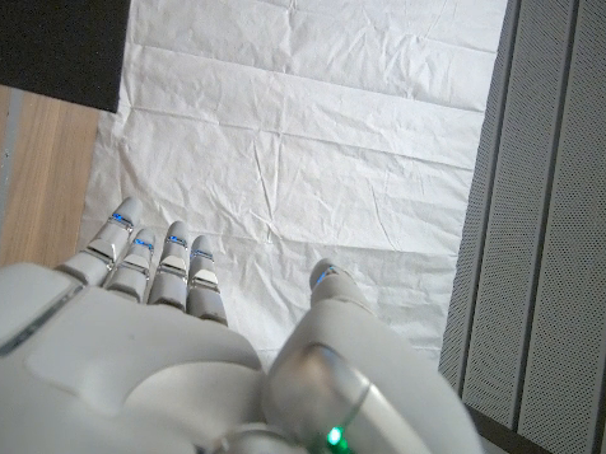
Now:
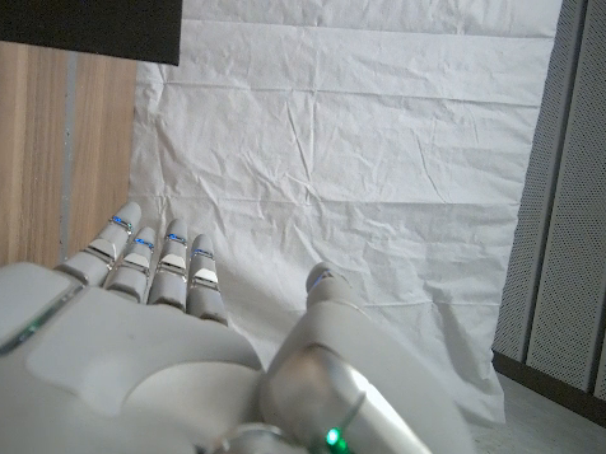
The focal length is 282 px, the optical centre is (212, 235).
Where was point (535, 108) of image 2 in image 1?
[470, 171]
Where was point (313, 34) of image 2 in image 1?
[281, 80]
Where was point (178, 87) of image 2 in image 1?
[146, 113]
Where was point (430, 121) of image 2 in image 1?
[384, 173]
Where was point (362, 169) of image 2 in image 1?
[321, 212]
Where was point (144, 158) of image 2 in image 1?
[103, 181]
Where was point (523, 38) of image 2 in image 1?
[461, 109]
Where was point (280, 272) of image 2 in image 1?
[238, 309]
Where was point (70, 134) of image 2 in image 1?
[10, 155]
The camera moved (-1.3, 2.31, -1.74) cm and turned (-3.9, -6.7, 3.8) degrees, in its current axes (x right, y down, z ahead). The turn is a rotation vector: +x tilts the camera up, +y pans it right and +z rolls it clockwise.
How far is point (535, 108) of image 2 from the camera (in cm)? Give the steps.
In image 1: (470, 171)
Lens distortion: small, but non-square pixels can throw off triangulation
Depth ≈ 58.5 cm
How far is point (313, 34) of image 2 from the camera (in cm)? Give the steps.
In image 1: (281, 80)
Lens distortion: small, but non-square pixels can throw off triangulation
Depth ≈ 55.1 cm
